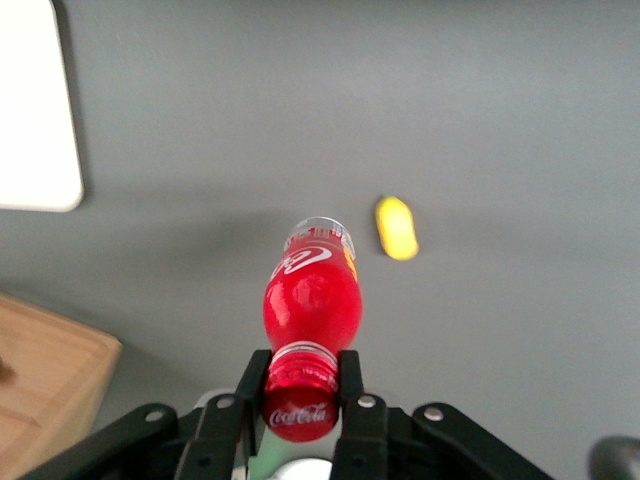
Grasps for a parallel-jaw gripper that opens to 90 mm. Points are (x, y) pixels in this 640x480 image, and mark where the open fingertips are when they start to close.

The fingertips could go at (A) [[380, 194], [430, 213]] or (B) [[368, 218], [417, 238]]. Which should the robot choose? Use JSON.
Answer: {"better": "B", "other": "slips"}

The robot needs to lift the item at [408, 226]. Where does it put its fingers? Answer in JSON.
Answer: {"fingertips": [[370, 232], [415, 220]]}

